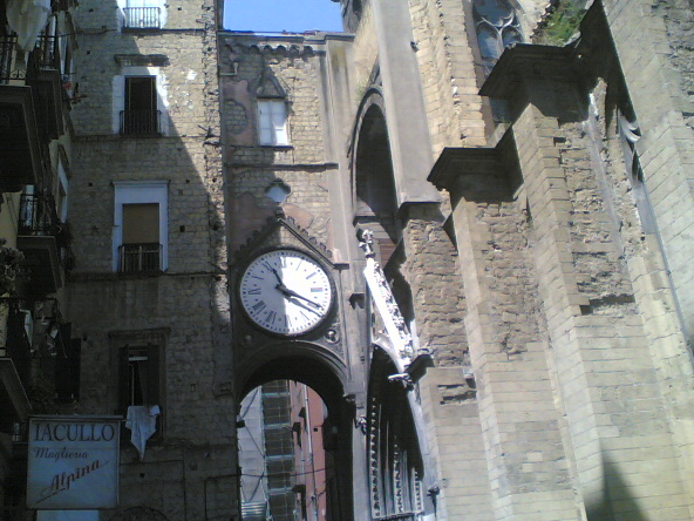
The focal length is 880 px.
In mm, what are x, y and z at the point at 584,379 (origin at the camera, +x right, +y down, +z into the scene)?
(2500, 1253, 9314)

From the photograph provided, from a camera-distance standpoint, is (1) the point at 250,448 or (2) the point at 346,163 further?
(1) the point at 250,448

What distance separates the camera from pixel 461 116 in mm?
13341

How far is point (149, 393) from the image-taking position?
15.3 meters

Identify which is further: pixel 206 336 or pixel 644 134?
pixel 206 336

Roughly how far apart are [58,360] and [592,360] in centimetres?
787

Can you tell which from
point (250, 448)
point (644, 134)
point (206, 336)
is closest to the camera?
point (644, 134)

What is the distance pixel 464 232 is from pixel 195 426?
6067 millimetres

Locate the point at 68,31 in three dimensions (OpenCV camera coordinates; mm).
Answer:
(-5282, -4348, 16607)

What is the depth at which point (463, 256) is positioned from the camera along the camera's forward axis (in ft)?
40.4

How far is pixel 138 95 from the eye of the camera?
58.5ft

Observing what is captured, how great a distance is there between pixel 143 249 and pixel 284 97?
196 inches

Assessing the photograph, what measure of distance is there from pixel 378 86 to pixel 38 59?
7.05 metres

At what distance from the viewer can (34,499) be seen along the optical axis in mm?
8436

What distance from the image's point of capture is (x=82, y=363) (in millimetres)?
15507

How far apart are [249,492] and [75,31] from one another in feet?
82.0

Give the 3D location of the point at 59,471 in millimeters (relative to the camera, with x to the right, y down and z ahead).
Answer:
(-2853, 2086, 8710)

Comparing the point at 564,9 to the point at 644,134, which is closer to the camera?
the point at 644,134

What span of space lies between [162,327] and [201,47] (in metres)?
6.14

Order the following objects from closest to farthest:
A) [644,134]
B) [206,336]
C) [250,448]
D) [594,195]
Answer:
[644,134] → [594,195] → [206,336] → [250,448]

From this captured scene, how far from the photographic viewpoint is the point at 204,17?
1849 centimetres

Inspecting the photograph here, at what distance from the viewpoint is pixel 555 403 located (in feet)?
37.0

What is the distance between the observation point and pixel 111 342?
15.7 metres
